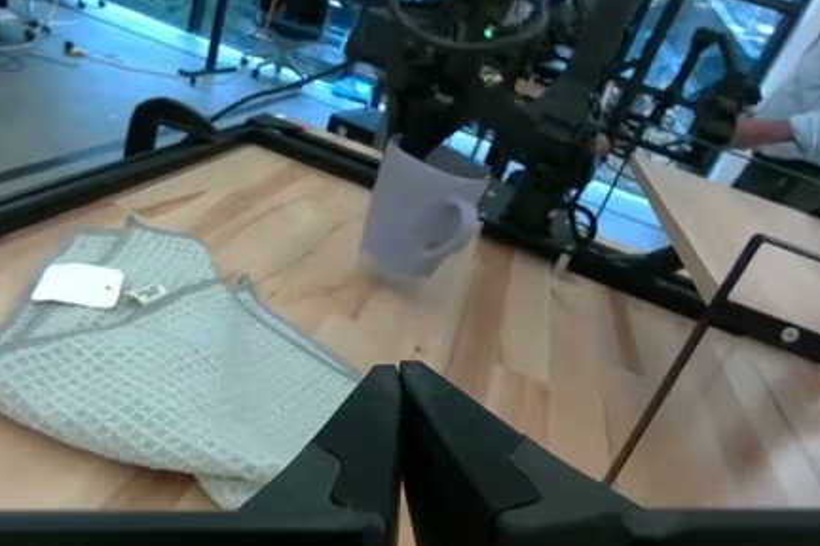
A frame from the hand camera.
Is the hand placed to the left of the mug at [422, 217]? Yes.
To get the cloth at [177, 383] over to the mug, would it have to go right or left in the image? right
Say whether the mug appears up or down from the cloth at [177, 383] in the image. up
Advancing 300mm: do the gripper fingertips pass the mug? No.
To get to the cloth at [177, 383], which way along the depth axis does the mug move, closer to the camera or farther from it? closer
